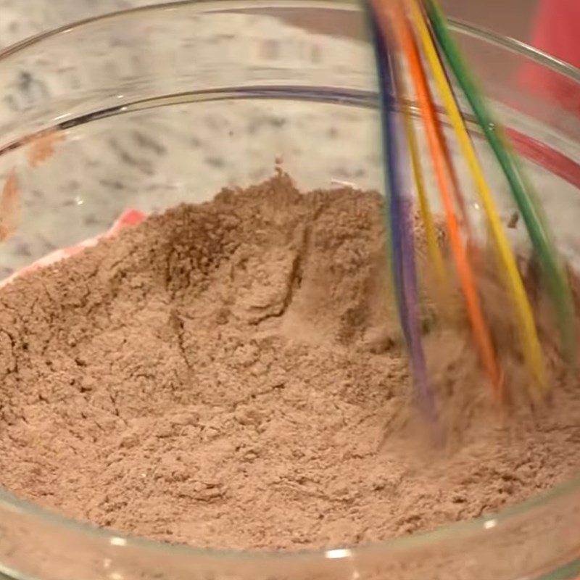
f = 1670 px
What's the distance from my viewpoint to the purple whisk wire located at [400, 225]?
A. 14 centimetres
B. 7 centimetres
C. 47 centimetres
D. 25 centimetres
C. 47 centimetres
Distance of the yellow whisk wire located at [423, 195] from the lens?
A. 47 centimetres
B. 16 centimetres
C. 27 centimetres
A. 47 centimetres
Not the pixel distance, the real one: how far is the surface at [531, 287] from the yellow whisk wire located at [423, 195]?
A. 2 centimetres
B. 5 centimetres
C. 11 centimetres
B. 5 centimetres
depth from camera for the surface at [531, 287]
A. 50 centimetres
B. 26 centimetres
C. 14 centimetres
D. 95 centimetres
A. 50 centimetres
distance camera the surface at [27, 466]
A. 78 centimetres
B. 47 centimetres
B. 47 centimetres
